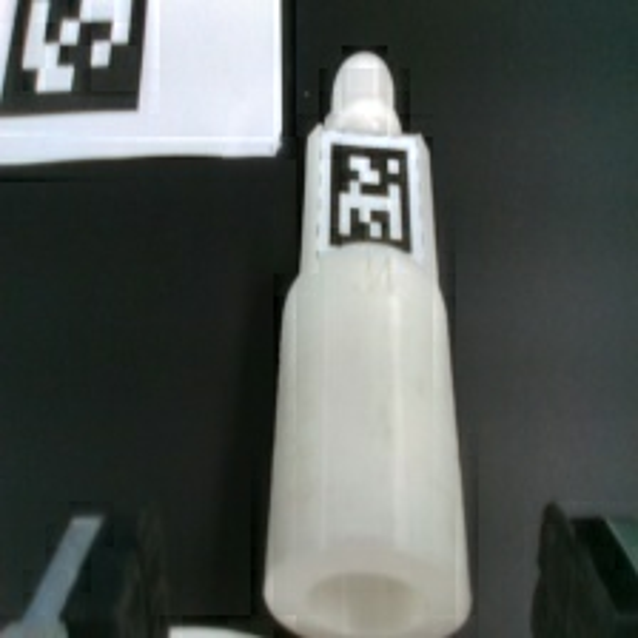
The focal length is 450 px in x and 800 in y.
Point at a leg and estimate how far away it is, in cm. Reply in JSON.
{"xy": [365, 371], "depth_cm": 9.4}
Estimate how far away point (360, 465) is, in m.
0.09
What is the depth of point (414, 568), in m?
0.09
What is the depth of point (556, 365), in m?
0.14
